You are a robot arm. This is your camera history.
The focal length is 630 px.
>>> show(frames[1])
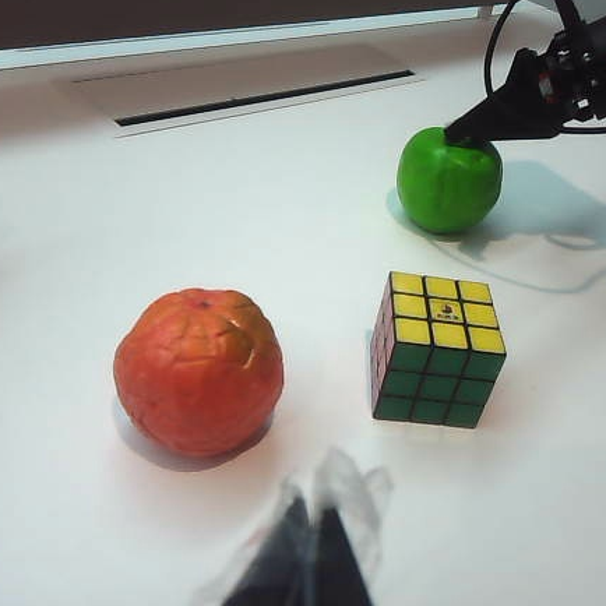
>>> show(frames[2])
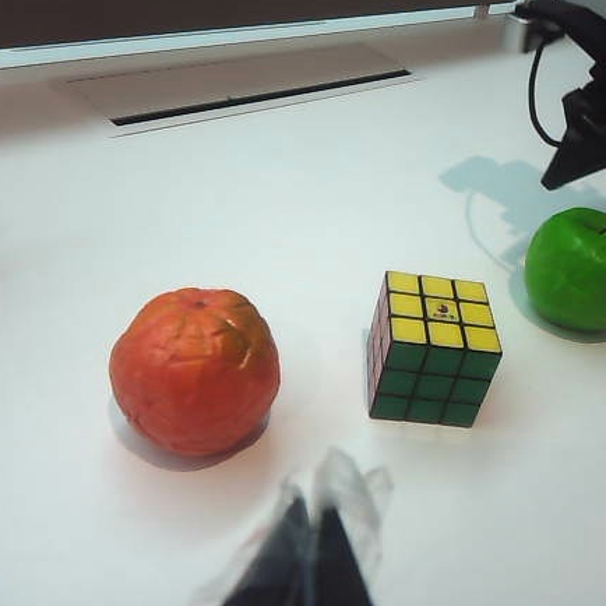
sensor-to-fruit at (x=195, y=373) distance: 261 mm
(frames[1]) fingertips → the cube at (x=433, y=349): 217 mm
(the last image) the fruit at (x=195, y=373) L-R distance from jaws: 64 mm left
